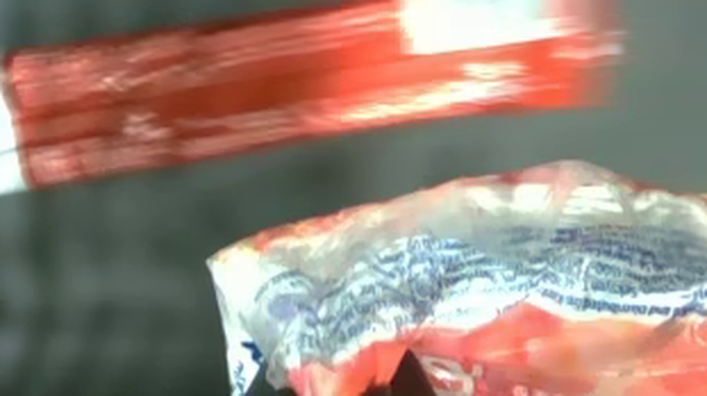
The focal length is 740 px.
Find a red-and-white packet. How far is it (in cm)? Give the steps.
Position in the image: (30, 117)
Edge pixels: (223, 24), (241, 150)
Size in the image = √((241 − 223)² + (150 − 24)²) = 127 px
Real size ≈ 2.5 cm
Distance = focal length × real size / size in the image = 740 × 2.5 / 127 = 14.6 cm
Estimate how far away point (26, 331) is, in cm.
17.1
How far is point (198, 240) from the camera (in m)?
0.170
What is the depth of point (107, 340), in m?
0.176
